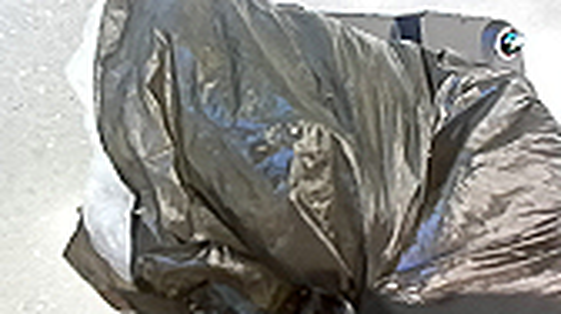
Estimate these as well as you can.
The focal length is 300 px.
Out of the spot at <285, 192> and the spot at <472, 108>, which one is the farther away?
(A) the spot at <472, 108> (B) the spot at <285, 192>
(A) the spot at <472, 108>

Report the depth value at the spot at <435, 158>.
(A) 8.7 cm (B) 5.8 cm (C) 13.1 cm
(C) 13.1 cm

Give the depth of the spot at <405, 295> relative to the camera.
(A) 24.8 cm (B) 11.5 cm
(B) 11.5 cm

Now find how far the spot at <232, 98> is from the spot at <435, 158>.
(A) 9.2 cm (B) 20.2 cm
(A) 9.2 cm

